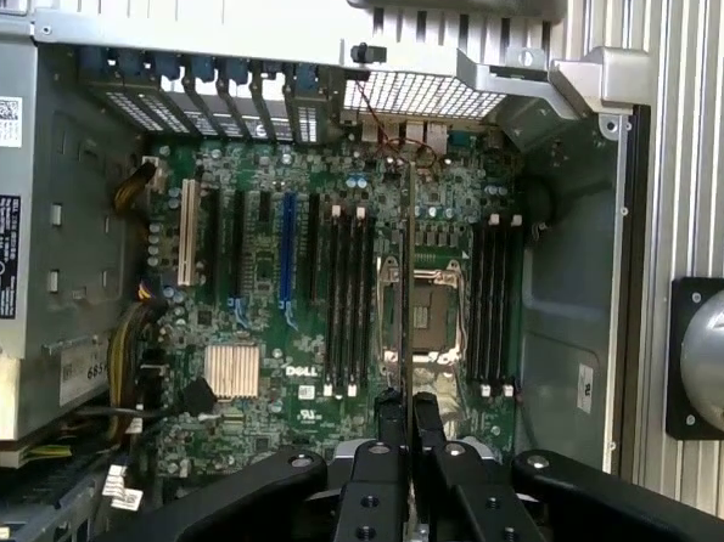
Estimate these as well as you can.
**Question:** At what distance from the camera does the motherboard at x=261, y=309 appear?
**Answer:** About 40.7 centimetres.

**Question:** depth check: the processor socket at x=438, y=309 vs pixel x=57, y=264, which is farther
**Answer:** The processor socket at x=438, y=309.

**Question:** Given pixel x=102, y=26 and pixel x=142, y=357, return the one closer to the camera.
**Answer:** Pixel x=102, y=26.

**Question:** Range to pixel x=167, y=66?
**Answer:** About 28.2 centimetres.

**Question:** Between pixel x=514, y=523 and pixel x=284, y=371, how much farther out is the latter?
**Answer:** About 33.0 centimetres.

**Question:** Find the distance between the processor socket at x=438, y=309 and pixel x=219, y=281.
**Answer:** About 18.8 centimetres.

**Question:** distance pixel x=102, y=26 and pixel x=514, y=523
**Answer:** About 28.9 centimetres.

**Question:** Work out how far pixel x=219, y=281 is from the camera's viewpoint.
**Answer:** About 40.1 centimetres.

